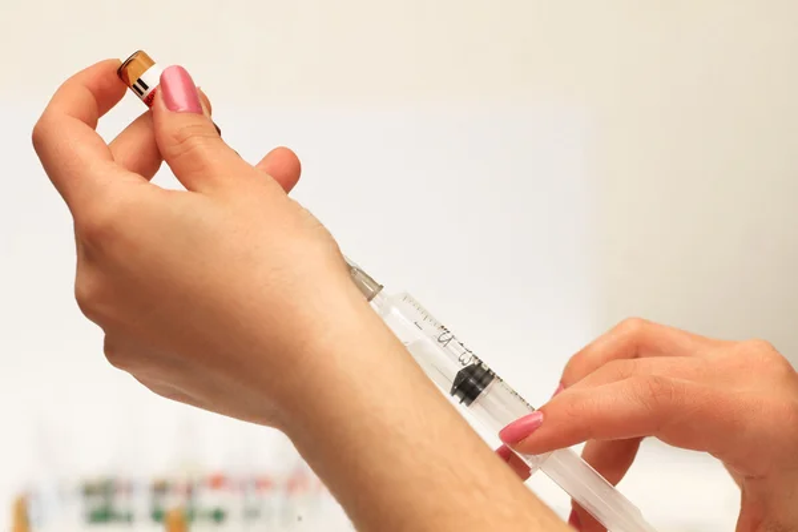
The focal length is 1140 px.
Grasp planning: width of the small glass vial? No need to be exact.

Maybe 14 mm.

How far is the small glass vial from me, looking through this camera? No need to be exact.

Looks like 399 mm.

